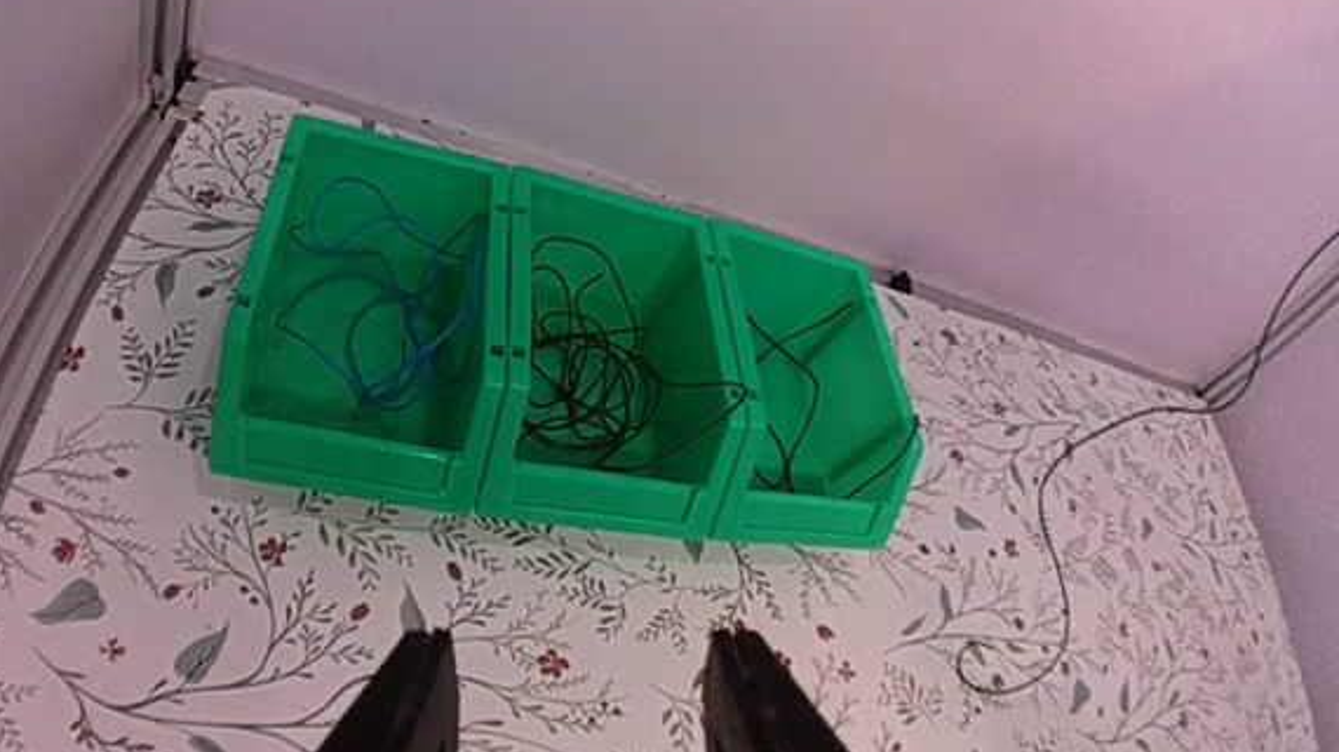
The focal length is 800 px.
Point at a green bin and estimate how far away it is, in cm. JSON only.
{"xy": [283, 393], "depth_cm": 37.5}
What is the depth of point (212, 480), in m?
0.34
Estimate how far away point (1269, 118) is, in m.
0.52
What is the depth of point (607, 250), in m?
0.46
